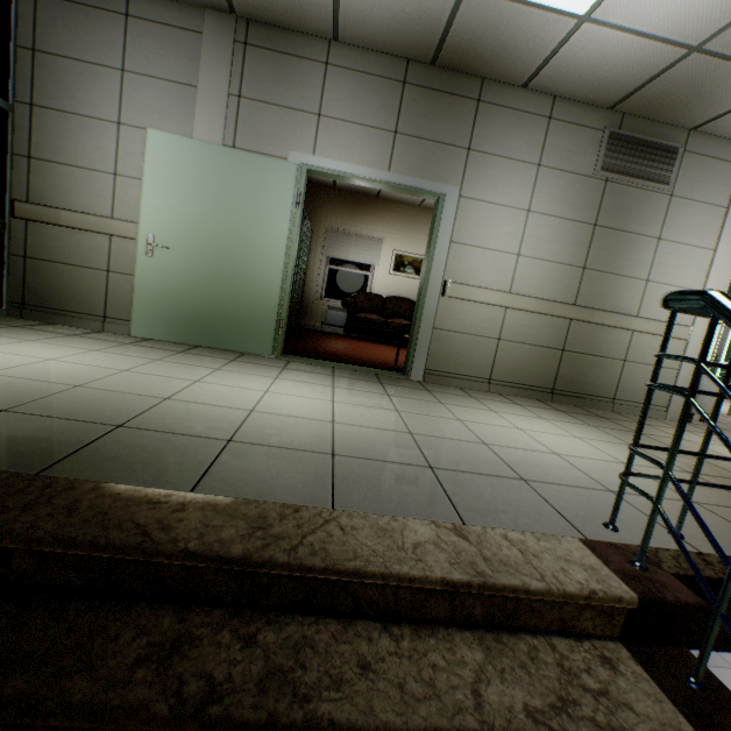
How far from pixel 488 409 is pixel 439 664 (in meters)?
2.71

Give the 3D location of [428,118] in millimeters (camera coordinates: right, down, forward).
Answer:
(674, -2626, 3941)

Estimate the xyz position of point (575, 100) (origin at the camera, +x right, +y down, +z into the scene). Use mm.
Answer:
(2261, -2850, 4004)

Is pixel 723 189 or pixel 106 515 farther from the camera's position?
pixel 723 189

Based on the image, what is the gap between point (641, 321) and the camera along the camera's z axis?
176 inches

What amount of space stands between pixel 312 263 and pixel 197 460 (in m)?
7.90

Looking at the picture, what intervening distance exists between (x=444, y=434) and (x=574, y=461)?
33.0 inches

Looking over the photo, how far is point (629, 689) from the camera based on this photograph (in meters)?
1.04

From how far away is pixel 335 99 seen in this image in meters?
3.84

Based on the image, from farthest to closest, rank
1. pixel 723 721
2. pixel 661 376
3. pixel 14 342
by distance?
pixel 661 376 → pixel 14 342 → pixel 723 721

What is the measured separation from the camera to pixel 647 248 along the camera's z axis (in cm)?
438

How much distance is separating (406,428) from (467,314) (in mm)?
2308

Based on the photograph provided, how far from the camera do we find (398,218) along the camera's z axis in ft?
29.1

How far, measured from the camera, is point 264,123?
12.5 ft

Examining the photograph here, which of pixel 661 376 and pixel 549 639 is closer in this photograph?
pixel 549 639

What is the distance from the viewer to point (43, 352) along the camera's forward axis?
276cm

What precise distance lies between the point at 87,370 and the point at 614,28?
483 cm

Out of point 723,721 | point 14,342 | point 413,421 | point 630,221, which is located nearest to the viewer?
point 723,721

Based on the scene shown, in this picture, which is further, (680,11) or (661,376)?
(661,376)

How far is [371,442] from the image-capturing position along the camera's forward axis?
2091mm

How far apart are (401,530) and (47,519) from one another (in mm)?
1055

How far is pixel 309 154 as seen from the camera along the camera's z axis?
390 centimetres

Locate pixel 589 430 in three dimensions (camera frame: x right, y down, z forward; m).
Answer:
(2.03, 0.58, 3.39)
